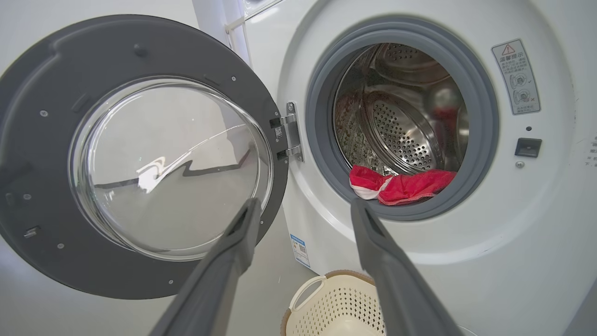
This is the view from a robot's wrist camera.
1. Suppose the right side of the image were blacked out. Would the grey warning sticker at (x=517, y=77) be hidden?
yes
2. Suppose someone stood far beyond both objects, looking straight back toward the camera. Which would be nearer to them, the grey warning sticker at (x=517, y=77) or the blue sticker at (x=299, y=249)?
the blue sticker
3. Would it be correct to say the blue sticker at (x=299, y=249) sits farther from the lens than the grey warning sticker at (x=517, y=77)?
yes
4. When the wrist drifts right in the image from above the grey warning sticker at (x=517, y=77), is it going away from or toward the blue sticker at (x=299, y=249)?
away from
